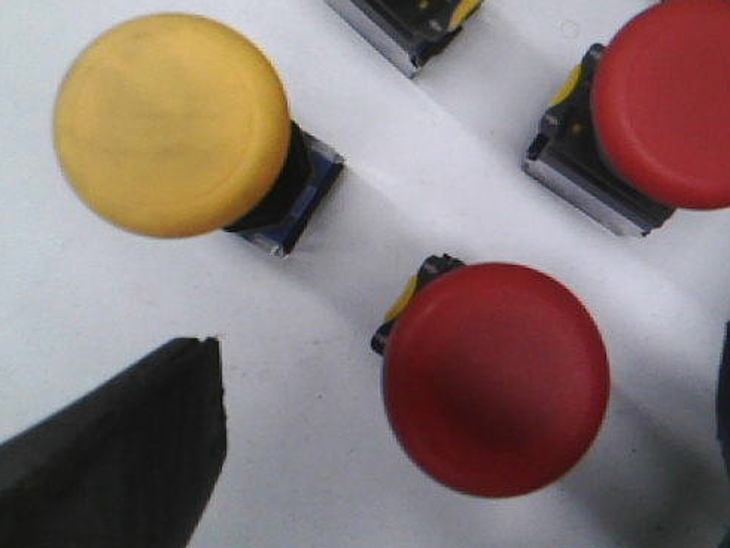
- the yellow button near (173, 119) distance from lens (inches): 4.7
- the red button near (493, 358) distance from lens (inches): 4.8
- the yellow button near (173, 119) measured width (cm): 3.7
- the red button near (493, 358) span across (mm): 38
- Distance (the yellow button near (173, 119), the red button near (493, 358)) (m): 0.066
